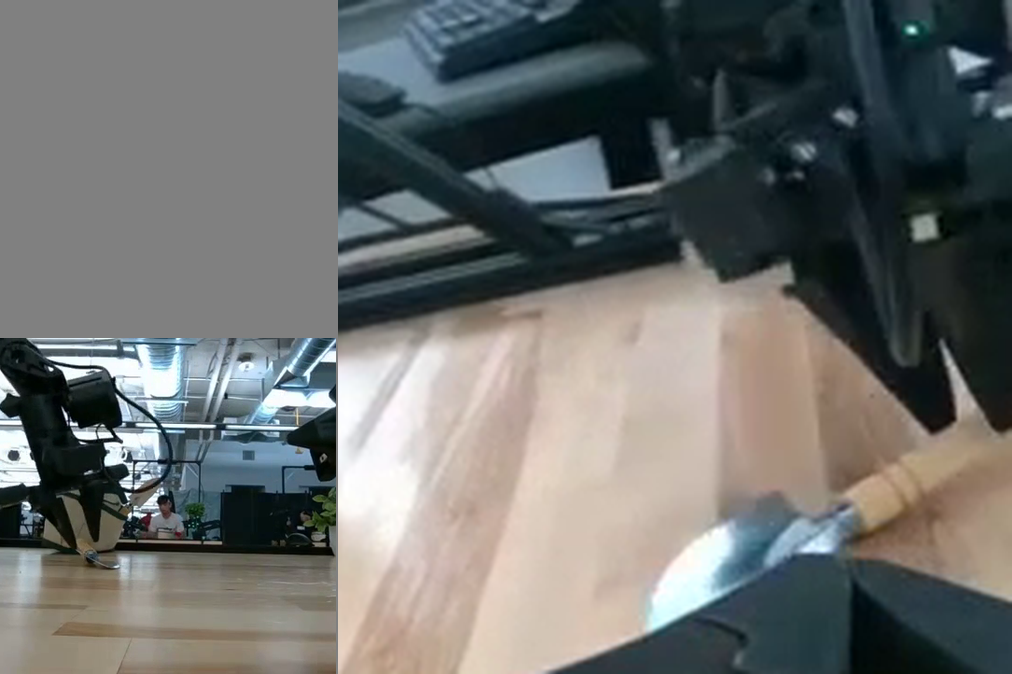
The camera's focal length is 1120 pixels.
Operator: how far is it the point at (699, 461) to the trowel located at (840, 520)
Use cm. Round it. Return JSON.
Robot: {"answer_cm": 9}
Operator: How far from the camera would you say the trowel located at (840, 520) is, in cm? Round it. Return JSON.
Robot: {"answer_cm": 38}
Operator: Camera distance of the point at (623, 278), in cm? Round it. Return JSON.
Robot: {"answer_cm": 68}
